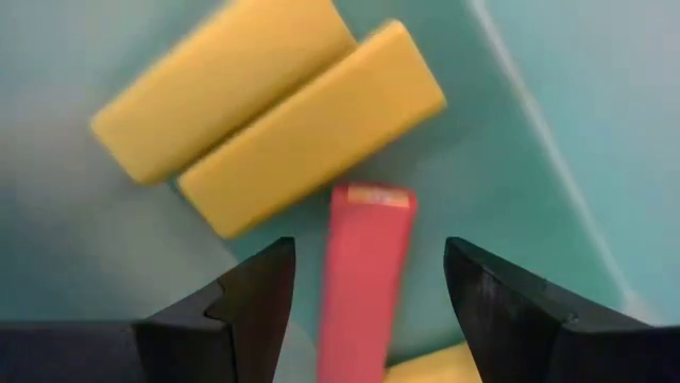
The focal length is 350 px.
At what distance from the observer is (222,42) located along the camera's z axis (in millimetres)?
81

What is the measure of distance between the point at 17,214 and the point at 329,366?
0.130m

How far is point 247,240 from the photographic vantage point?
0.126 meters

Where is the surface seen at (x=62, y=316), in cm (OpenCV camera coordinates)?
(-12.1, 5.3, 14.7)

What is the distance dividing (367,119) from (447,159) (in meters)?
0.041

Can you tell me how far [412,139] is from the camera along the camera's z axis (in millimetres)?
112

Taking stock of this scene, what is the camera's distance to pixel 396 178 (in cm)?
11.7

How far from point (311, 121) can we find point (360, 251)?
0.042 m

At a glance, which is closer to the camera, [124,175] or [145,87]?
[145,87]

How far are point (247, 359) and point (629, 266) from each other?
0.141 m

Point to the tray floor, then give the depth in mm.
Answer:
(527, 129), 110 mm

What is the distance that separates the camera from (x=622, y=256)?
12.6cm

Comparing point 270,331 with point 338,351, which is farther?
point 338,351

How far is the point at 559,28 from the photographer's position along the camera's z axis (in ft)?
0.325

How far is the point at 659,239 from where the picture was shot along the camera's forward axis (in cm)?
12.3

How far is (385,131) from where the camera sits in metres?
0.087

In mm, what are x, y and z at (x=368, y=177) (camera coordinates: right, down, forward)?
(9, -6, 117)

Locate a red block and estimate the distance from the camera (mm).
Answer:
(367, 287), 109 mm

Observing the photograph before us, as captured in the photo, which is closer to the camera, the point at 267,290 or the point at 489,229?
the point at 267,290
